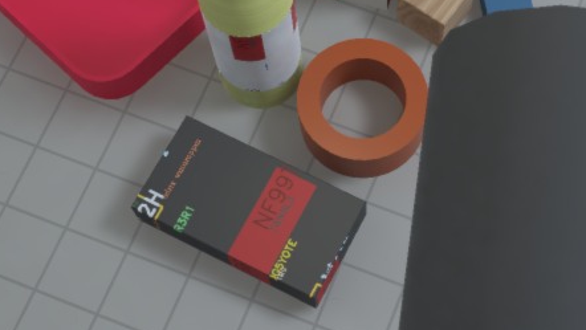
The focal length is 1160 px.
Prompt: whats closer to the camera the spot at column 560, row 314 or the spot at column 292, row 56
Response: The spot at column 560, row 314.

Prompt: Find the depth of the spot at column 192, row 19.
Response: 1052 mm.

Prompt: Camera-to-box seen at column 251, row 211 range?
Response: 985 mm.

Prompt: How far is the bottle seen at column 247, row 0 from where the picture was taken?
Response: 871 mm.

